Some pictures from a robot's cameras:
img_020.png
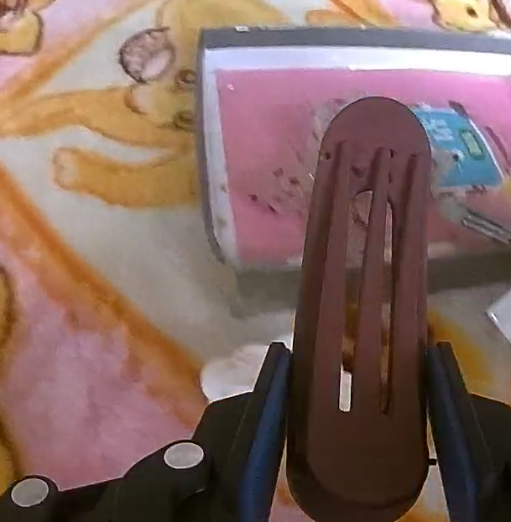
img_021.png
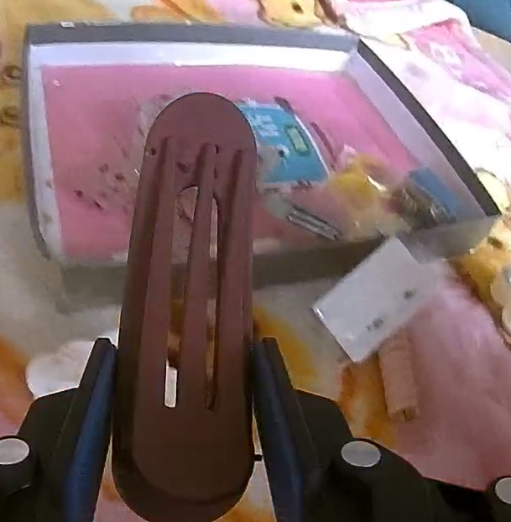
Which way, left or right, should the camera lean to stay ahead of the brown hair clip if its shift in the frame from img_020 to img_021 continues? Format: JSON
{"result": "left"}
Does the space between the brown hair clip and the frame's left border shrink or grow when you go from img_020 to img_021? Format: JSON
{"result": "shrink"}
